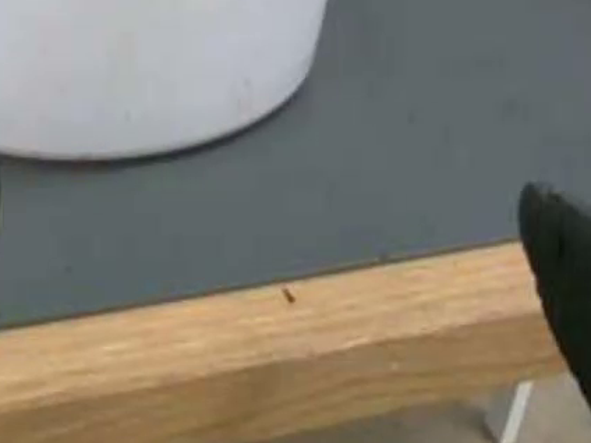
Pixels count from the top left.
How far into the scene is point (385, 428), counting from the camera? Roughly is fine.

Approximately 124 cm.

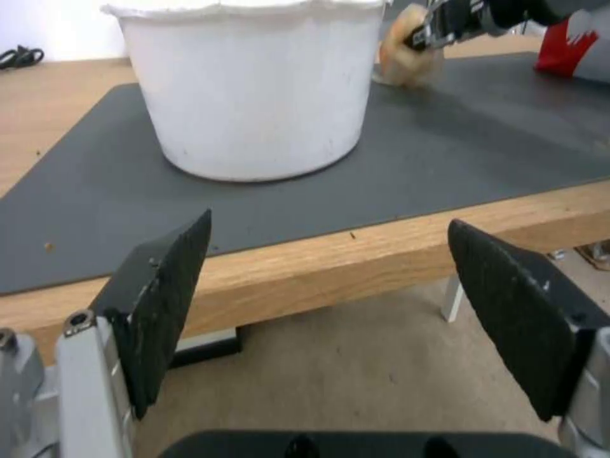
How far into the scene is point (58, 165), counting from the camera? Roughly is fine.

Approximately 27 cm.

